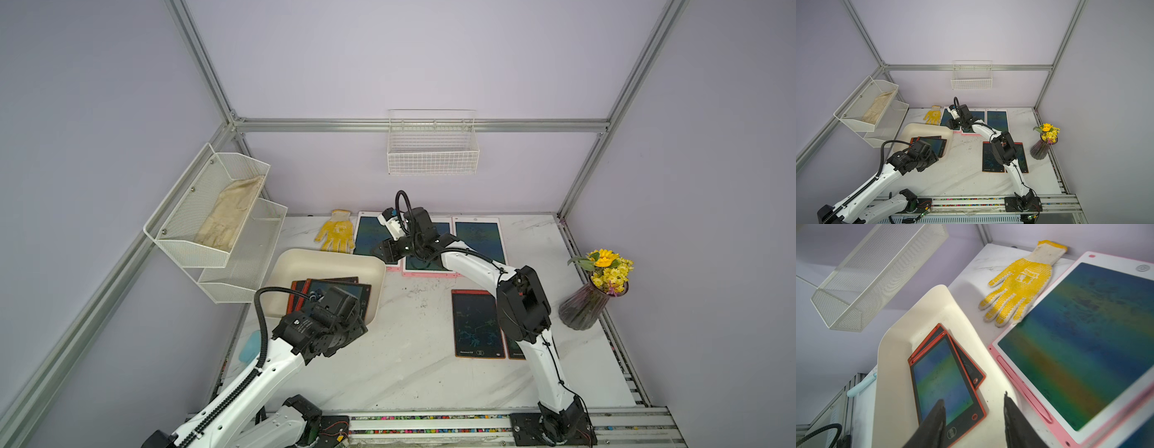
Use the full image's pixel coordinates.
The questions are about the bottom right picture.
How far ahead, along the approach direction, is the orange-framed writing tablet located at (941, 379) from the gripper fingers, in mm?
152

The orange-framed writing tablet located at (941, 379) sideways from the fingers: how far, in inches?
left by 2.9

